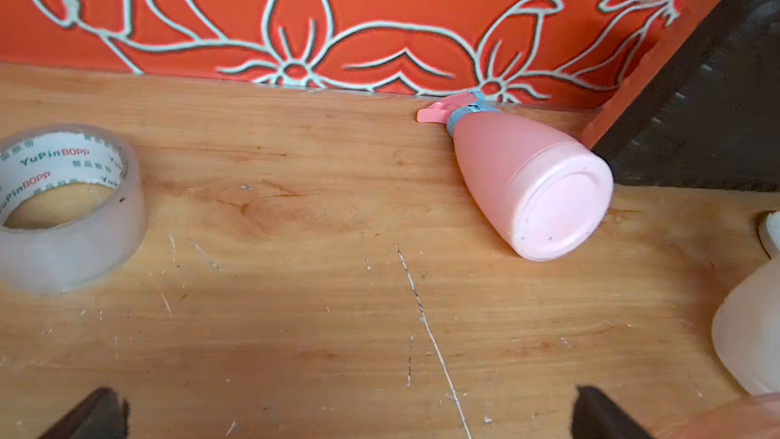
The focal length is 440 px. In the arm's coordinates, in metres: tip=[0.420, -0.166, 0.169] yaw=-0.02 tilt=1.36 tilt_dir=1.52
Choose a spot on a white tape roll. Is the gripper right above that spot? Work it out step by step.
White tape roll: pixel (57, 258)
Where the gripper would land: below the image
Error right in the image ≈ -0.143 m
Error up in the image ≈ 0.114 m
Image right, in the arm's axes = (cos(yaw), sin(yaw)) = (cos(-0.02), sin(-0.02)) = (1.000, -0.020)
Image up, in the arm's axes = (-sin(yaw), cos(yaw)) = (0.020, 1.000)
Move = error right × image right + error up × image up = -0.143 × (1.000, -0.020) + 0.114 × (0.020, 1.000) = (-0.141, 0.117) m
New position = tip + move = (0.420, -0.166) + (-0.141, 0.117) = (0.279, -0.049) m
Length of the move = √((-0.141)² + 0.117²) = 0.183 m
Lined up (within 0.02 m)? 0.183 ≥ 0.02, so no
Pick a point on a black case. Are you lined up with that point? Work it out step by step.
Black case: pixel (759, 86)
Where the gripper would land: below the image
Error right in the image ≈ 0.314 m
Error up in the image ≈ 0.247 m
Image right, in the arm's axes = (cos(yaw), sin(yaw)) = (cos(-0.02), sin(-0.02)) = (1.000, -0.020)
Image up, in the arm's axes = (-sin(yaw), cos(yaw)) = (0.020, 1.000)
Move = error right × image right + error up × image up = 0.314 × (1.000, -0.020) + 0.247 × (0.020, 1.000) = (0.319, 0.241) m
New position = tip + move = (0.420, -0.166) + (0.319, 0.241) = (0.739, 0.075) m
Length of the move = √(0.319² + 0.241²) = 0.400 m
Lined up (within 0.02 m)? 0.400 ≥ 0.02, so no
